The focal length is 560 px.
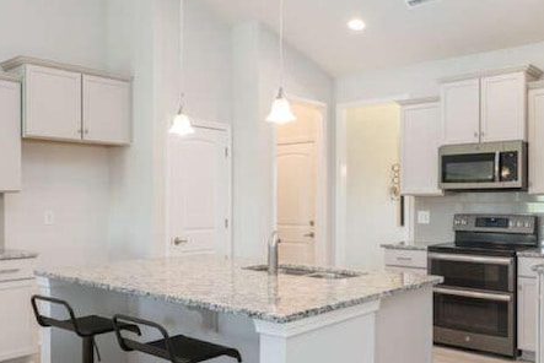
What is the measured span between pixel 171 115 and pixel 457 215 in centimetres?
274

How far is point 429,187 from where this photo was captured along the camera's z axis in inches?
203

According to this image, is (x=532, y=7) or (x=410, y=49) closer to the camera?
(x=532, y=7)

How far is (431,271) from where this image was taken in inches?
188

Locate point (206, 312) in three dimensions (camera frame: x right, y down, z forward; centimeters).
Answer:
(-34, 68, 287)

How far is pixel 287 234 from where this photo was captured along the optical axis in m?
6.41

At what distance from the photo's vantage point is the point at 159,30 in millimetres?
4850

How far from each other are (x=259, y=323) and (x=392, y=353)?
90 centimetres

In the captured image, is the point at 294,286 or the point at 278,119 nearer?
the point at 294,286

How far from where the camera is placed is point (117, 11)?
519cm

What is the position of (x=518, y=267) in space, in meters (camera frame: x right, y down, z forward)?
(1.93, 0.68, 4.38)

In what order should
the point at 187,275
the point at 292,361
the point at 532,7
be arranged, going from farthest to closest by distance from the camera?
1. the point at 532,7
2. the point at 187,275
3. the point at 292,361

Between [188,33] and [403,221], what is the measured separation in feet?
9.54

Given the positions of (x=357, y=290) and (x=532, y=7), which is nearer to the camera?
(x=357, y=290)

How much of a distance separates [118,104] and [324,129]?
2201 mm

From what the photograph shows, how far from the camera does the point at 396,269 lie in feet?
16.8

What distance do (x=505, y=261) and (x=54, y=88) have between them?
3786mm

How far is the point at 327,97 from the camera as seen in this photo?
6.05 m

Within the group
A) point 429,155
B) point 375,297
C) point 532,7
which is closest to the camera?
point 375,297

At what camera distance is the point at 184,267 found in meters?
3.15

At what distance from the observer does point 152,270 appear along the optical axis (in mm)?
3041

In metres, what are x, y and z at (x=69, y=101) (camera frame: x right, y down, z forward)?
(-1.63, -0.64, 4.55)

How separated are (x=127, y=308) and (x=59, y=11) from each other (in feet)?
9.58
